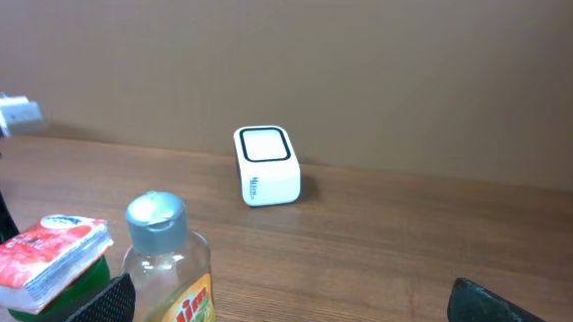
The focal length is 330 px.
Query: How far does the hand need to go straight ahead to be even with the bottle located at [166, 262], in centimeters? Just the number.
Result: 7.6
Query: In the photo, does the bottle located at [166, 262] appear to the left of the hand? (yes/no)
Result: Yes.
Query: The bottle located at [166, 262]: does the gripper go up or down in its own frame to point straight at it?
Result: down
